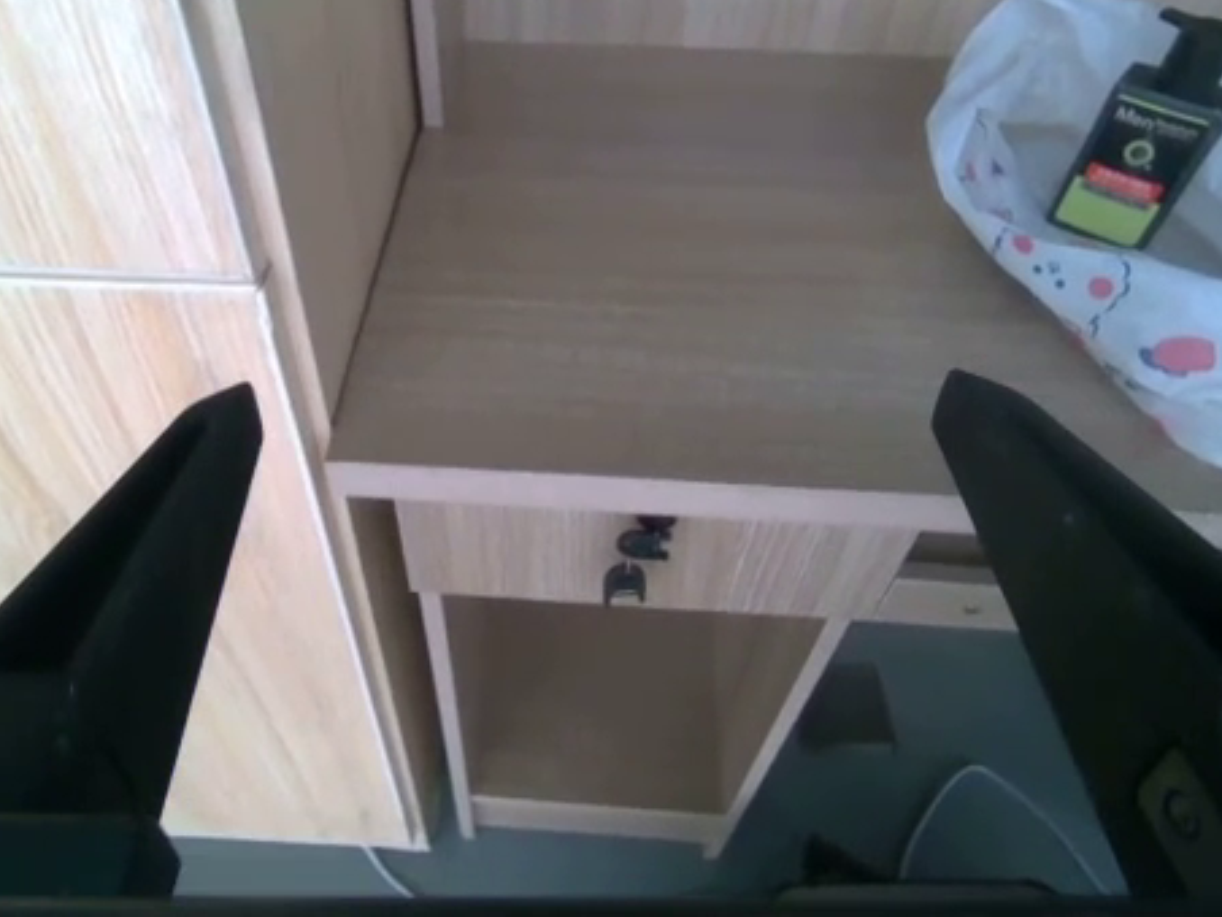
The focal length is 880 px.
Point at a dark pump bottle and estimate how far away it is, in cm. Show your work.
Position in the image: (1169, 114)
Endpoints: (1109, 100), (1202, 160)
Apparent span = sqrt((1202 - 1109)^2 + (160 - 100)^2) = 111 px
Actual span ≈ 6.3 cm
Depth = focal length * actual span / apparent span = 880 * 6.3 / 111 = 49.9 cm
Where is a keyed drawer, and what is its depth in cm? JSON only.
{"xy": [506, 553], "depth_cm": 52.3}
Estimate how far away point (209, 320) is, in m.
0.388
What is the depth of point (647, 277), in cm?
55.1
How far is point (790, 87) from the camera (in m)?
0.696
